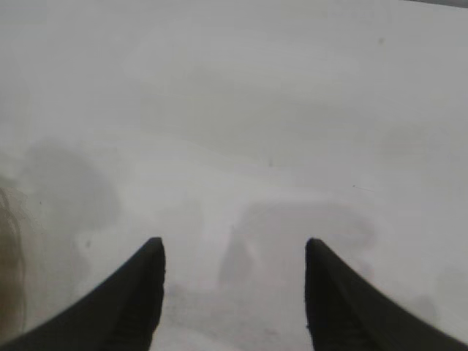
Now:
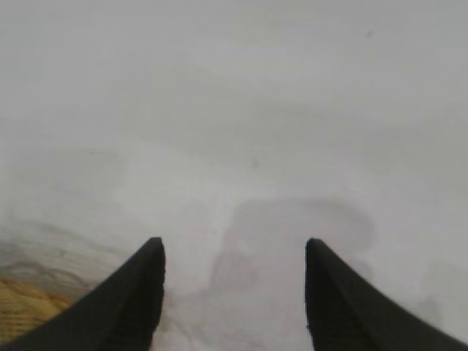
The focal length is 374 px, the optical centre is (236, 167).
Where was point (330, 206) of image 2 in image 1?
[333, 210]
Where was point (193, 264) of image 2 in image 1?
[199, 264]
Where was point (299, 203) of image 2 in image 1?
[303, 206]
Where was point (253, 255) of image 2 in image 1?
[257, 256]
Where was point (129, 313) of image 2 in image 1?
on the gripper
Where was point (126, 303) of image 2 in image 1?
on the gripper
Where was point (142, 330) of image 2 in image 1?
on the gripper
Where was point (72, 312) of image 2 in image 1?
on the gripper
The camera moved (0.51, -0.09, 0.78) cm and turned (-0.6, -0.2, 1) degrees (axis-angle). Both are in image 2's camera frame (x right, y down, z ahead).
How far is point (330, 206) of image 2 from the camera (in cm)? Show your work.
Match in image 1: (333, 210)
Lens distortion: small
Without the rotation = (333, 210) rotated by (0.6, 0.2, -1) degrees = (335, 204)
Shift in x = 335 − 330 = 5 px, too small to triangulate
Estimated depth ≈ 25.5 cm
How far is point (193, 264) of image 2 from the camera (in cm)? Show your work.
Match in image 1: (199, 264)
Lens distortion: small
Without the rotation = (199, 264) rotated by (0.6, 0.2, -1) degrees = (202, 260)
Shift in x = 202 − 193 = 9 px, too small to triangulate
Estimated depth ≈ 26.0 cm
